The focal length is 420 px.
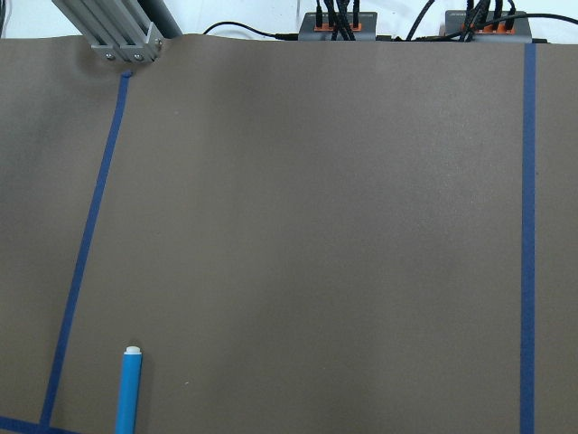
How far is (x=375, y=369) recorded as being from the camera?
336 mm

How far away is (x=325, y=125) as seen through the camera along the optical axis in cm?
40.0

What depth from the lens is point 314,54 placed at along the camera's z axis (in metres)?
0.421

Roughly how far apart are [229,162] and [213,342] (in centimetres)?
16.8

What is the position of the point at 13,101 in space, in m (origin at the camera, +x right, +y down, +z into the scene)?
(-0.311, -0.129, 0.469)

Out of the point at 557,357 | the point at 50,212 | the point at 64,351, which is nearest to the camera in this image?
the point at 557,357

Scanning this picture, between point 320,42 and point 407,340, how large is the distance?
297mm

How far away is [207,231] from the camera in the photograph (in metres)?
0.391

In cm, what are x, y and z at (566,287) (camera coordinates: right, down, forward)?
(22.0, 5.7, 32.9)

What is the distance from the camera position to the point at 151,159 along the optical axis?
0.421 m

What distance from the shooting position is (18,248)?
16.49 inches

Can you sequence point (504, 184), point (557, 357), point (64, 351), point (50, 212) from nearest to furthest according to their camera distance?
1. point (557, 357)
2. point (504, 184)
3. point (64, 351)
4. point (50, 212)

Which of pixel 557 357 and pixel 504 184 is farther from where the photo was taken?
pixel 504 184

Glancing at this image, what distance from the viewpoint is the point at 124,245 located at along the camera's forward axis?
0.401 metres

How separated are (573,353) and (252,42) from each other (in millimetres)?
402

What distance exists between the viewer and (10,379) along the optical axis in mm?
383

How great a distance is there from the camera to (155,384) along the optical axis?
361 mm

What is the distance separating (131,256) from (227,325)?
116 millimetres

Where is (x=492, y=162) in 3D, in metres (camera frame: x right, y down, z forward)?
(0.178, -0.047, 0.365)

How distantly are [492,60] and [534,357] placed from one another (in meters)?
0.264

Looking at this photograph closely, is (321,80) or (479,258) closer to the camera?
(479,258)

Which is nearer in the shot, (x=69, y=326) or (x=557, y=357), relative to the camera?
(x=557, y=357)

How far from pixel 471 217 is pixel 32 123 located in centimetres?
46.1
